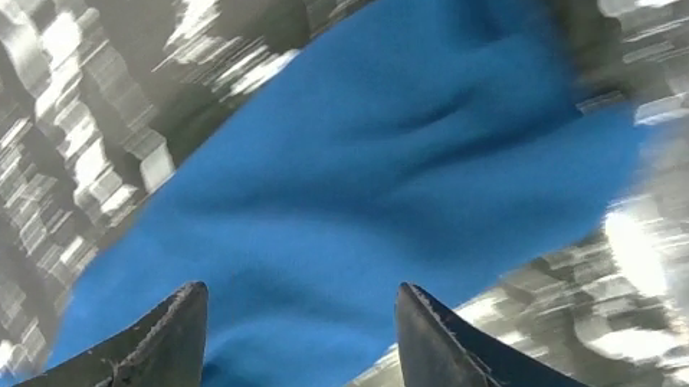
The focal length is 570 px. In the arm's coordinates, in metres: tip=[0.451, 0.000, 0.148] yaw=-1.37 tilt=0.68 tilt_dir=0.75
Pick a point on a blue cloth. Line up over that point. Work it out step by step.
Blue cloth: pixel (420, 151)
Going straight down, the gripper lands at: (409, 189)
Offset right in the image ≈ 0.003 m
Offset up in the image ≈ 0.017 m
Image right, in the arm's axes = (cos(yaw), sin(yaw)) = (cos(-1.37), sin(-1.37)) = (0.199, -0.980)
Image up, in the arm's axes = (-sin(yaw), cos(yaw)) = (0.980, 0.199)
Move = offset right × image right + offset up × image up = 0.003 × (0.199, -0.980) + 0.017 × (0.980, 0.199) = (0.017, 0.000) m
Goal = tip + move = (0.451, 0.000) + (0.017, 0.000) = (0.468, 0.000) m
Distance to move = √(0.017² + 0.000²) = 0.017 m
Lined up to begin with (within 0.02 m)? 0.017 < 0.02, so yes
